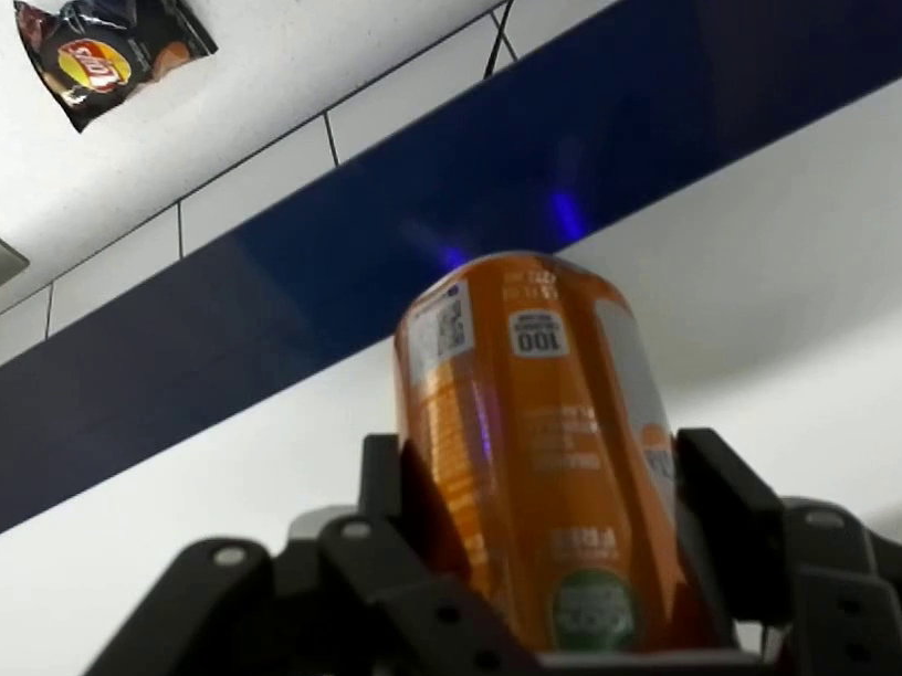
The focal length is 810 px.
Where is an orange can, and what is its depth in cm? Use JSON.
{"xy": [551, 366], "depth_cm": 14.9}
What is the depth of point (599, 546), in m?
0.13
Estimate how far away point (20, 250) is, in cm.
95.9
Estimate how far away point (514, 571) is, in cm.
12.7
